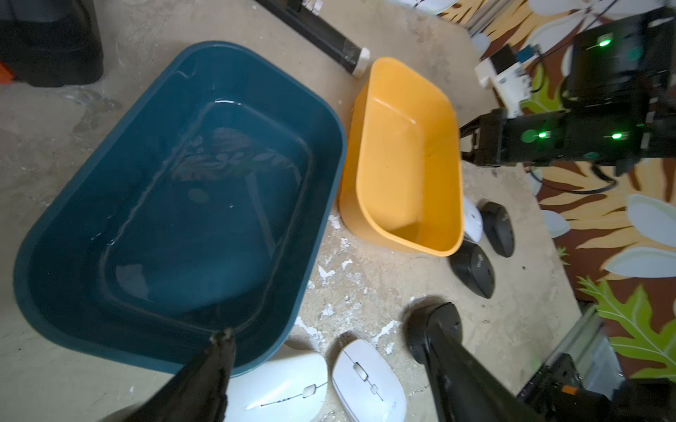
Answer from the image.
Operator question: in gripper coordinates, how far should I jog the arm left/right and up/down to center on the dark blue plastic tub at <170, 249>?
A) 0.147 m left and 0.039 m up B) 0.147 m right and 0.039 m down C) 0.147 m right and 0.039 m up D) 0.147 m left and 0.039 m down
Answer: D
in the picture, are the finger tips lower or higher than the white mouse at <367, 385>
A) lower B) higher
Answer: B
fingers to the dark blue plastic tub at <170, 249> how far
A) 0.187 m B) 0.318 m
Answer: A
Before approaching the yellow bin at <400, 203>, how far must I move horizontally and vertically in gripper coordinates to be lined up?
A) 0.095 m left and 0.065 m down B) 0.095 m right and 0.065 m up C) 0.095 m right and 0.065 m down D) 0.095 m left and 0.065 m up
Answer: C
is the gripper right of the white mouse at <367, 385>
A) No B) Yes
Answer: A
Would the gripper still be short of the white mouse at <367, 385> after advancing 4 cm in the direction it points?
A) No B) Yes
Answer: B
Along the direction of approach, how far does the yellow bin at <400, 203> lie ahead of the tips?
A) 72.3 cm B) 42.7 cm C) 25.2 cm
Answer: C
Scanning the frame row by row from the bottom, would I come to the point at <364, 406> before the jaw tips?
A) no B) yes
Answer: B
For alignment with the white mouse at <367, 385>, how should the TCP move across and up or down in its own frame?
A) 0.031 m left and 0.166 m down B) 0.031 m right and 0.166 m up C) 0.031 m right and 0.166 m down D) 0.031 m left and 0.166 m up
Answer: C
